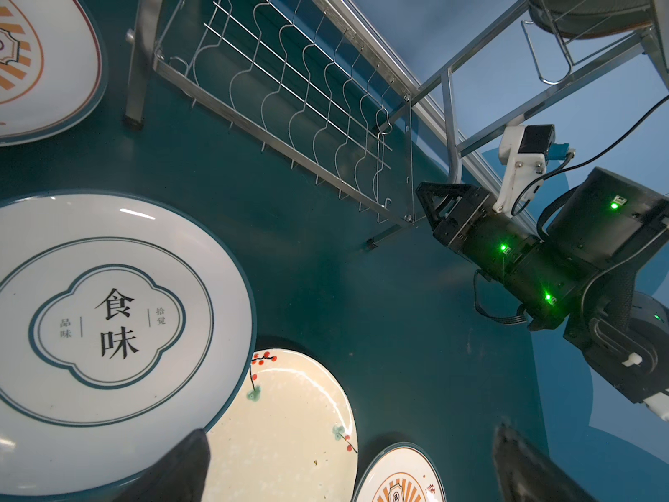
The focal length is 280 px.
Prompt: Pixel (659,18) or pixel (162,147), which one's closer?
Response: Pixel (659,18)

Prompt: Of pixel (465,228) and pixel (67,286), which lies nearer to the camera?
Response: Pixel (67,286)

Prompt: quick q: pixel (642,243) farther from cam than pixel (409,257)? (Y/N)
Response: N

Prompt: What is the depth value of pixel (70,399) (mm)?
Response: 188 millimeters

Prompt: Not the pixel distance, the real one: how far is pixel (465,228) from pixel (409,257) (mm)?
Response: 210 millimeters

